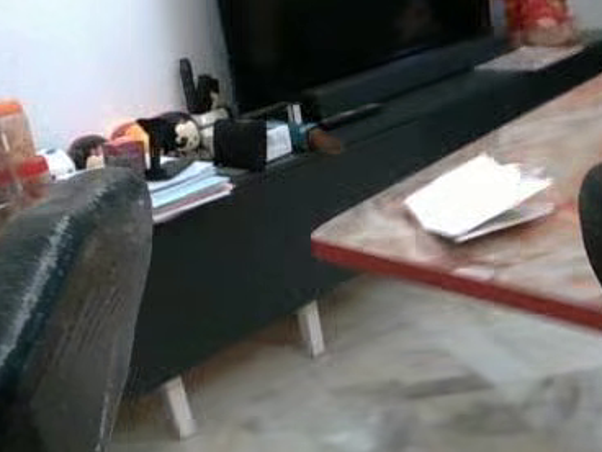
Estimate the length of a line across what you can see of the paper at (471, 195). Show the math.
True size ≈ 9.5 cm
Edges: (421, 223), (522, 168)
Size in pixels = √((522 - 421)² + (223 - 168)²) = 115 px
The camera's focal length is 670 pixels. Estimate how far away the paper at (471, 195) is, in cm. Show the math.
Distance = focal length · true size / size in pixels = 670 · 9.5 / 115 = 55.3 cm
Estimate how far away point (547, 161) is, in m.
0.63
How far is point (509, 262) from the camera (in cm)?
44.7
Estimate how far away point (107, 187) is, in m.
0.09
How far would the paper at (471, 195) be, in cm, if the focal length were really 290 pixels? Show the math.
Distance = focal length · true size / size in pixels = 290 · 9.5 / 115 = 24.0 cm
